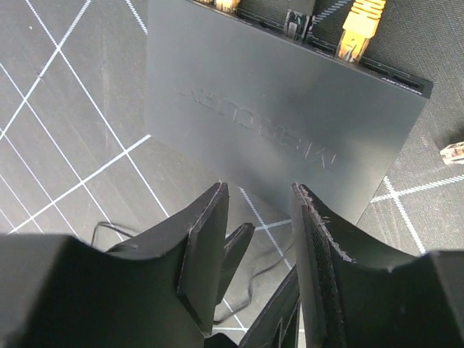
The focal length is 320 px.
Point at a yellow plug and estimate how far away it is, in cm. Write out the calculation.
Position in the image: (360, 25)
Edge pixels: (354, 0), (382, 11)
Apparent size = √((382 − 354)² + (11 − 0)²) = 30 px
Physical size ≈ 1.3 cm
Depth = focal length × physical size / apparent size = 320 × 1.3 / 30 = 13.9 cm
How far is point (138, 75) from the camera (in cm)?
24.8
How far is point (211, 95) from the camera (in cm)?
18.9
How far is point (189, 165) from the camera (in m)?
0.26
